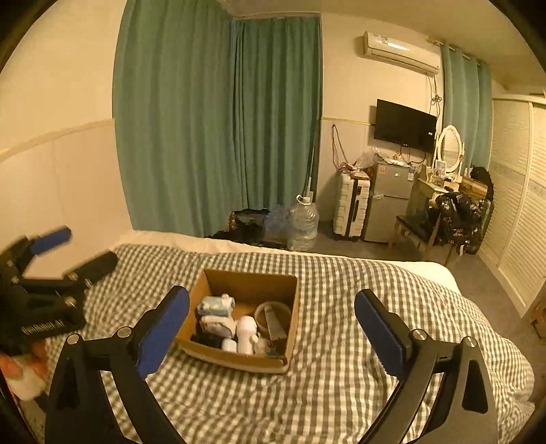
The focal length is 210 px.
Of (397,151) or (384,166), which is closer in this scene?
(384,166)

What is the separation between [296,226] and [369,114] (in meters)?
1.44

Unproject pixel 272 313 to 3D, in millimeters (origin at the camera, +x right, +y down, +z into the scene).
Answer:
(1, 193, 460)

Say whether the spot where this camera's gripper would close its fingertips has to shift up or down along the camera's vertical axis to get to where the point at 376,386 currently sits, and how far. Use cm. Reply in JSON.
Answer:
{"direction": "down", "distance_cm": 24.7}

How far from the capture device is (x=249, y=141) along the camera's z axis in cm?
228.6

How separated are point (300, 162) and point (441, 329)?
222.6 cm

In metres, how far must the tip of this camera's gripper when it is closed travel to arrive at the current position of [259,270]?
0.49

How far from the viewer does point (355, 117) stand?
188.7 centimetres

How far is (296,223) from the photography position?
185.4 cm

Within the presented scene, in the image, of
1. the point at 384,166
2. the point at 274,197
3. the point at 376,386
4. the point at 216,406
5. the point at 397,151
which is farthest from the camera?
the point at 274,197

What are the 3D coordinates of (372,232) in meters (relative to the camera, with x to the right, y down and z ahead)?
(1.022, 0.030, 1.970)

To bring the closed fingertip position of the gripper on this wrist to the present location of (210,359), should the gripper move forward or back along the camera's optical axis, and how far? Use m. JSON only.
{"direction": "forward", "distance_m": 0.221}

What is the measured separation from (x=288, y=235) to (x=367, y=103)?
1640mm

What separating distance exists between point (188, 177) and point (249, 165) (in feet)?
3.43

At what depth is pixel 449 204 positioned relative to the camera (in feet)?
3.35

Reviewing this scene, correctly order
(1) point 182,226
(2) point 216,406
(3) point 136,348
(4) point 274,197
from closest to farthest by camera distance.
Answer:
(3) point 136,348 → (2) point 216,406 → (1) point 182,226 → (4) point 274,197

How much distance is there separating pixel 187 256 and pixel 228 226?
1.55 meters

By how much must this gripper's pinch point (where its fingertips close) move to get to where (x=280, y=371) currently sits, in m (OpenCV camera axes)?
(0.016, 0.239, 0.214)

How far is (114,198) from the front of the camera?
77.6 centimetres

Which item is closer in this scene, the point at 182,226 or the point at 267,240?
the point at 182,226

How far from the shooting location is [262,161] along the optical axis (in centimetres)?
237.8

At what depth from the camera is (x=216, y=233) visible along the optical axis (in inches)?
80.53

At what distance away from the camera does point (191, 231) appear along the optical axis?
1632 millimetres

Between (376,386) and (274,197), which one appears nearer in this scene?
(376,386)

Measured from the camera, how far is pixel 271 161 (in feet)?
7.64

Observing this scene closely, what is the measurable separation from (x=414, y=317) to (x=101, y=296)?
0.84 m

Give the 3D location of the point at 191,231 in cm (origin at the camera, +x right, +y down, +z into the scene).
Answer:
(-65.7, 1.1, 163.2)
